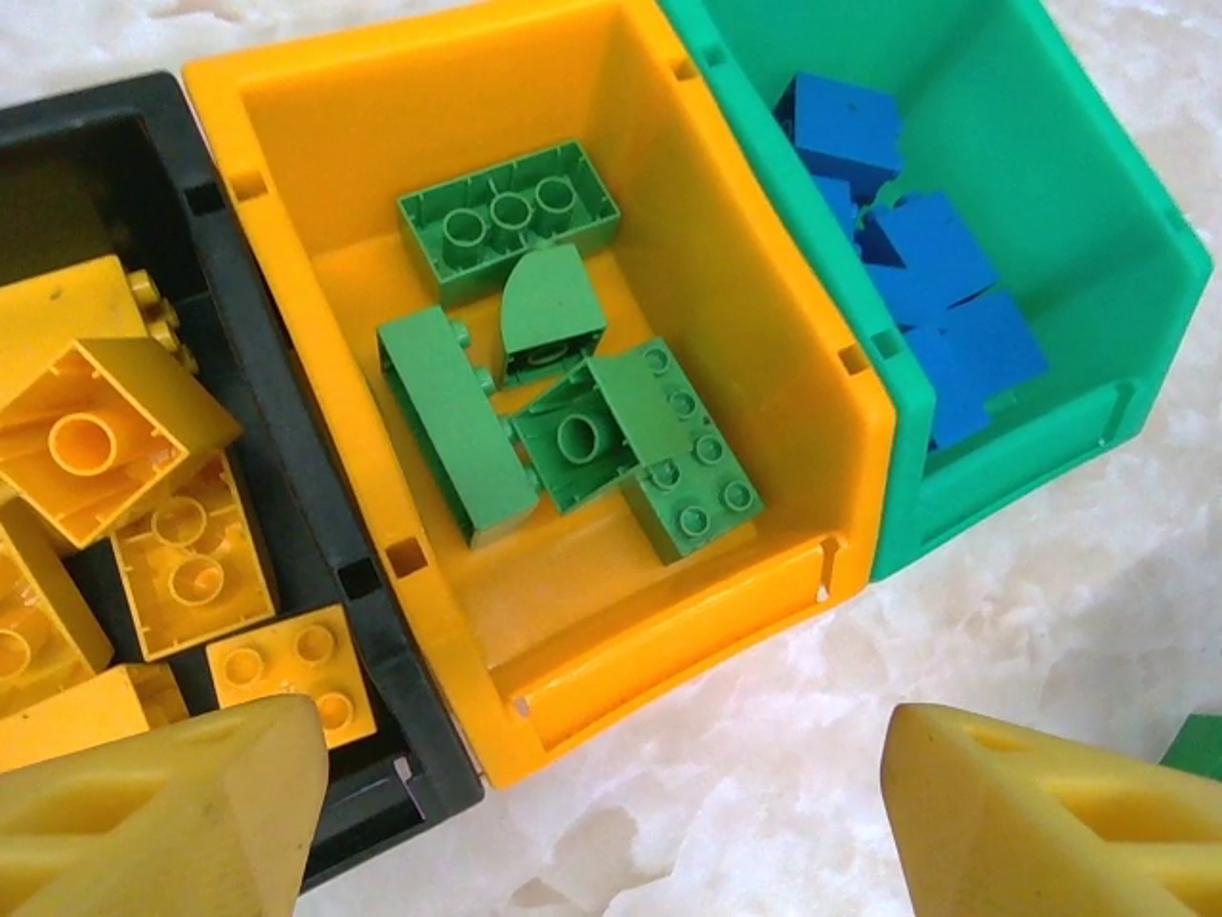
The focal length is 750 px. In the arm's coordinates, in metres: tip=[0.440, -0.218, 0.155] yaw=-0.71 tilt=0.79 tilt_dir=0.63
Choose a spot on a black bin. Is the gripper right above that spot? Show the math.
Black bin: at (316, 518)
Spot straight below the gripper: (520, 722)
Error right in the picture ≈ -0.045 m
Error up in the picture ≈ 0.039 m
Picture right, in the arm's axes = (cos(yaw), sin(yaw)) = (cos(-0.71), sin(-0.71)) = (0.758, -0.652)
Picture up, in the arm's axes = (-sin(yaw), cos(yaw)) = (0.652, 0.758)
Move = error right * picture right + error up * picture up = -0.045 * (0.758, -0.652) + 0.039 * (0.652, 0.758) = (-0.009, 0.059) m
Goal = tip + move = (0.440, -0.218) + (-0.009, 0.059) = (0.431, -0.159) m
Distance to move = sqrt((-0.009)^2 + 0.059^2) = 0.060 m
Lined up (within 0.02 m)? 0.060 >= 0.02, so no
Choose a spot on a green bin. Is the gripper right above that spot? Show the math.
Green bin: at (1079, 182)
Spot straight below the gripper: (520, 722)
Error right in the picture ≈ 0.165 m
Error up in the picture ≈ 0.159 m
Picture right, in the arm's axes = (cos(yaw), sin(yaw)) = (cos(-0.71), sin(-0.71)) = (0.758, -0.652)
Picture up, in the arm's axes = (-sin(yaw), cos(yaw)) = (0.652, 0.758)
Move = error right * picture right + error up * picture up = 0.165 * (0.758, -0.652) + 0.159 * (0.652, 0.758) = (0.229, 0.013) m
Goal = tip + move = (0.440, -0.218) + (0.229, 0.013) = (0.669, -0.205) m
Distance to move = sqrt(0.229^2 + 0.013^2) = 0.229 m
Lined up (within 0.02 m)? 0.229 >= 0.02, so no
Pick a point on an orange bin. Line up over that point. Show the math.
Orange bin: at (841, 402)
Spot straight below the gripper: (520, 722)
Error right in the picture ≈ 0.072 m
Error up in the picture ≈ 0.075 m
Picture right, in the arm's axes = (cos(yaw), sin(yaw)) = (cos(-0.71), sin(-0.71)) = (0.758, -0.652)
Picture up, in the arm's axes = (-sin(yaw), cos(yaw)) = (0.652, 0.758)
Move = error right * picture right + error up * picture up = 0.072 * (0.758, -0.652) + 0.075 * (0.652, 0.758) = (0.103, 0.010) m
Goal = tip + move = (0.440, -0.218) + (0.103, 0.010) = (0.543, -0.208) m
Distance to move = sqrt(0.103^2 + 0.010^2) = 0.103 m
Lined up to begin with (within 0.02 m)? 0.103 >= 0.02, so no
